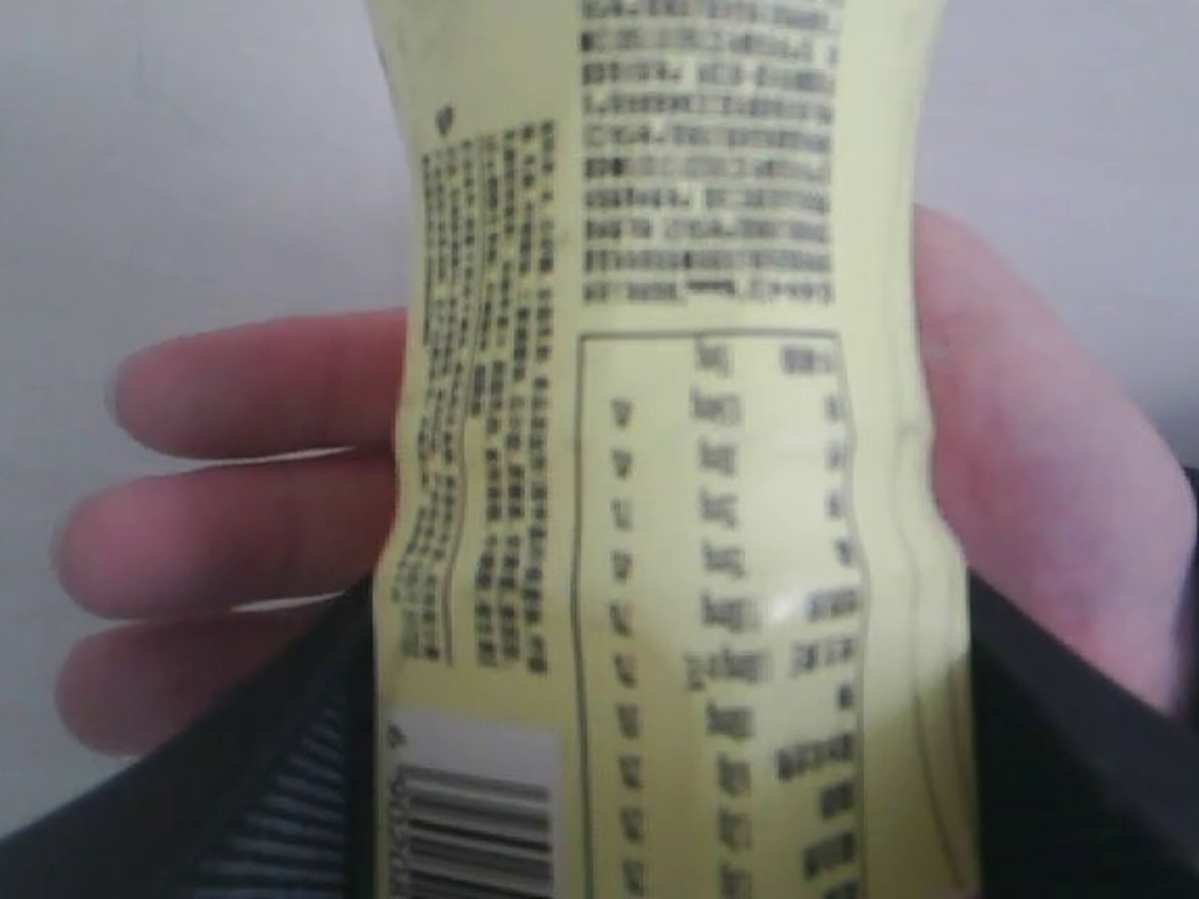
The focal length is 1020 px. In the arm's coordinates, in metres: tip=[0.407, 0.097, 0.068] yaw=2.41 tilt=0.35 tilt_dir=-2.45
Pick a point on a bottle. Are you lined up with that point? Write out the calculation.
Bottle: at (671, 585)
Spot straight below the gripper: (665, 649)
Offset right in the picture ≈ -0.004 m
Offset up in the picture ≈ 0.018 m
Picture right, in the arm's axes = (cos(yaw), sin(yaw)) = (cos(2.41), sin(2.41)) = (-0.744, 0.668)
Picture up, in the arm's axes = (-sin(yaw), cos(yaw)) = (-0.668, -0.744)
Move = offset right × picture right + offset up × picture up = -0.004 × (-0.744, 0.668) + 0.018 × (-0.668, -0.744) = (-0.009, -0.016) m
Target = tip + move = (0.407, 0.097) + (-0.009, -0.016) = (0.398, 0.081) m
Length of the move = √((-0.009)² + (-0.016)²) = 0.018 m
Lined up (within 0.02 m)? 0.018 < 0.02, so yes
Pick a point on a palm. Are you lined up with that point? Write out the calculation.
Palm: at (1064, 498)
Spot straight below the gripper: (665, 649)
Offset right in the picture ≈ 0.055 m
Offset up in the picture ≈ 0.017 m
Picture right, in the arm's axes = (cos(yaw), sin(yaw)) = (cos(2.41), sin(2.41)) = (-0.744, 0.668)
Picture up, in the arm's axes = (-sin(yaw), cos(yaw)) = (-0.668, -0.744)
Move = offset right × picture right + offset up × picture up = 0.055 × (-0.744, 0.668) + 0.017 × (-0.668, -0.744) = (-0.052, 0.024) m
Target = tip + move = (0.407, 0.097) + (-0.052, 0.024) = (0.355, 0.121) m
Length of the move = √((-0.052)² + 0.024²) = 0.057 m
Lined up (within 0.02 m)? 0.057 ≥ 0.02, so no
